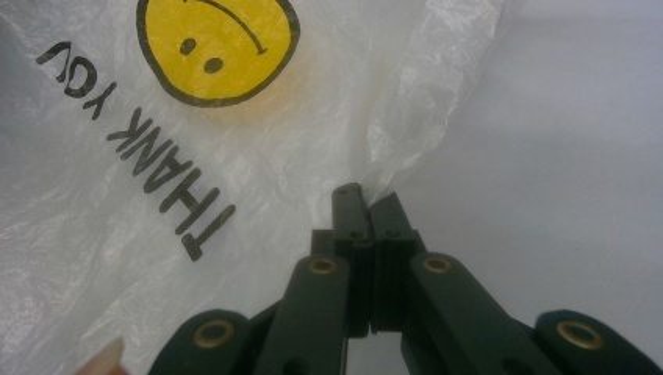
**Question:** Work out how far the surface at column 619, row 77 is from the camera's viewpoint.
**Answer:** 6.4 inches.

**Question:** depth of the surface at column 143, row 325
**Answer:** 5.8 inches.

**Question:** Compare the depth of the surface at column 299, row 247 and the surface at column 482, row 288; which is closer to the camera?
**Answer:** The surface at column 482, row 288.

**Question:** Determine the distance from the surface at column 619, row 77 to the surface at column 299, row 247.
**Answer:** 6.8 inches.

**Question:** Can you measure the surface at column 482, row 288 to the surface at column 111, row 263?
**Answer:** 7.2 inches.

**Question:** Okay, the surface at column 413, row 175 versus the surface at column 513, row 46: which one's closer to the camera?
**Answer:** The surface at column 413, row 175.

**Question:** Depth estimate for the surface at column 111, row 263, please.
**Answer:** 6.9 inches.

